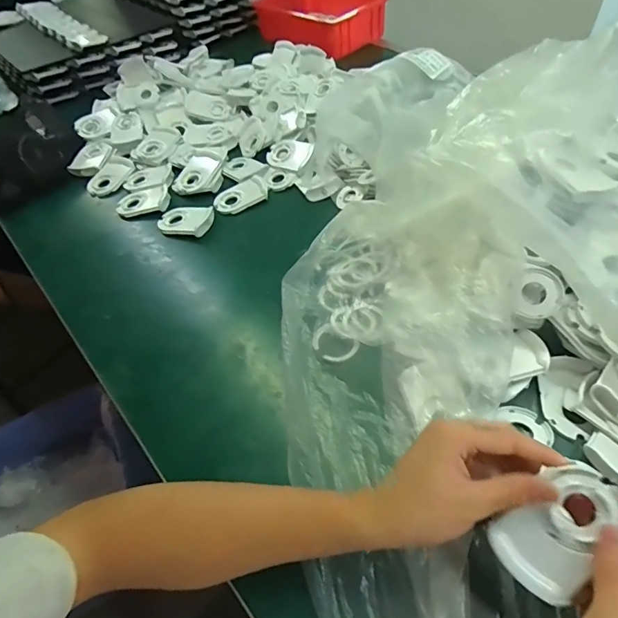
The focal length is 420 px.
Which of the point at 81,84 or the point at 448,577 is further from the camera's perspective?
the point at 81,84

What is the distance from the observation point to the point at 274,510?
0.309m

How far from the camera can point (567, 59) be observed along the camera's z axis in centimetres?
47.6

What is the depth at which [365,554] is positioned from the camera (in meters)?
0.343

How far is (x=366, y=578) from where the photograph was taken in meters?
0.332

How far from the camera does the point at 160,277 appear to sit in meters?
0.568

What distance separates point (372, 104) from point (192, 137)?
0.361m

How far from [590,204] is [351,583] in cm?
44.5

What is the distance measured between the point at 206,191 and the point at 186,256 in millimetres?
149

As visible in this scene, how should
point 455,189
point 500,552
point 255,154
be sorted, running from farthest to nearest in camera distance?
point 255,154
point 455,189
point 500,552

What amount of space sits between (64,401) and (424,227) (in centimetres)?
112.7

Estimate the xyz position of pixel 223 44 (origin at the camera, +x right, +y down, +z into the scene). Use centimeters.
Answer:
(-23.9, -74.4, 118.6)

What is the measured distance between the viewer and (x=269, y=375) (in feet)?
1.515

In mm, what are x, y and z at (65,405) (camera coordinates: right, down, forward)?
(-667, 263, 1190)

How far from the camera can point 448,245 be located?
1.482 feet

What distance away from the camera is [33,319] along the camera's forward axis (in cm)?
150.2

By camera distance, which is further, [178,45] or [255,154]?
[178,45]

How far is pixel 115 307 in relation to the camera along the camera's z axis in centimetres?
52.9

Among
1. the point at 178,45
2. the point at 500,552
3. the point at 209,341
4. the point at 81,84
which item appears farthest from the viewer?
the point at 178,45

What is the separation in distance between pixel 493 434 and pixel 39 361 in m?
1.750

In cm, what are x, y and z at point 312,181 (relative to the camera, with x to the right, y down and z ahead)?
(0.6, -19.5, 64.4)

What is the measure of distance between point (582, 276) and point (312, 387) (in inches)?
11.80
